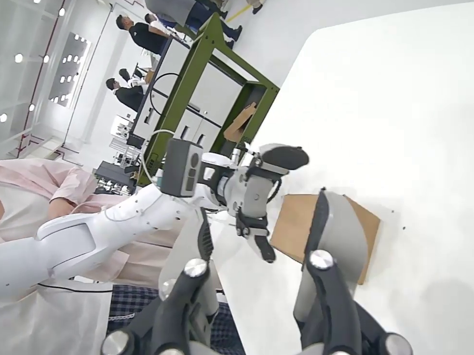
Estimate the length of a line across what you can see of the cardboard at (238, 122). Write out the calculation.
True size ≈ 18.7 cm
Endpoints: (229, 140), (247, 106)
Apparent size = √((247 - 229)² + (140 - 106)²) = 38 px
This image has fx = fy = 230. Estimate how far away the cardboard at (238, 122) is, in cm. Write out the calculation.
Depth = focal length × true size / apparent size = 230 × 18.7 / 38 = 113.2 cm
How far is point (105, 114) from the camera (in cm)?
478.2
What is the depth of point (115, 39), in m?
4.770
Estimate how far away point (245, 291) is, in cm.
46.0
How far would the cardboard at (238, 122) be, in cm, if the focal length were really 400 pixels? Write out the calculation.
Depth = focal length × true size / apparent size = 400 × 18.7 / 38 = 196.8 cm
